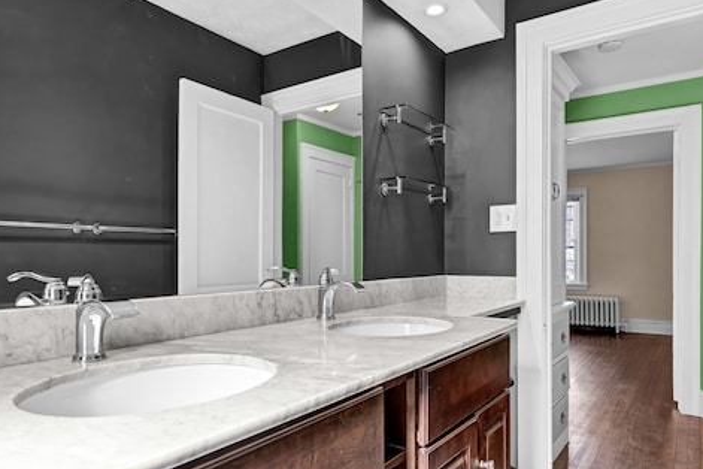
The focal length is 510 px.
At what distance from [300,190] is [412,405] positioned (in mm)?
793

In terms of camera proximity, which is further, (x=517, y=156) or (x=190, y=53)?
(x=517, y=156)

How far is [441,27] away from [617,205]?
18.7ft

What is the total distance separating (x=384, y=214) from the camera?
6.99 ft

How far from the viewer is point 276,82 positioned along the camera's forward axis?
5.00ft

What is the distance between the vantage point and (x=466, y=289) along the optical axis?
246 cm

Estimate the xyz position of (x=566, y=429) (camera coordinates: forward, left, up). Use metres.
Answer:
(2.86, -1.17, -1.07)

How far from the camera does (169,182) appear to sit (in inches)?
48.1

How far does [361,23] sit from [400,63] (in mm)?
324

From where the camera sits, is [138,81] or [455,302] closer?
[138,81]

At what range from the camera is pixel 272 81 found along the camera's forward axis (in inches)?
59.3

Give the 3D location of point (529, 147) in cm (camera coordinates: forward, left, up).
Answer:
(228, -76, 37)

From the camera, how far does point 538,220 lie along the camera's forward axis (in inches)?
88.8

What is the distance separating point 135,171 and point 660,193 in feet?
23.4

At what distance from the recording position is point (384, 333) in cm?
174

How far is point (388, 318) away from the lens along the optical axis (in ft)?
5.67

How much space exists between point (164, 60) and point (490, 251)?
1.68 m

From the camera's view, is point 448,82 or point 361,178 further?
point 448,82

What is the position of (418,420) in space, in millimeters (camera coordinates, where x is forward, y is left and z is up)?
(1097, -142, -398)

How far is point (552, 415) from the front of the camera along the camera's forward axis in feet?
8.29

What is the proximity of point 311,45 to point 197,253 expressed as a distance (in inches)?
31.7

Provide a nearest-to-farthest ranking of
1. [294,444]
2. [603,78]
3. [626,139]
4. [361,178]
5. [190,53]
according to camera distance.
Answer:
1. [294,444]
2. [190,53]
3. [361,178]
4. [603,78]
5. [626,139]

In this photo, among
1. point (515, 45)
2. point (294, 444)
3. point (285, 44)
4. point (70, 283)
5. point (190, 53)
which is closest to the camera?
point (294, 444)
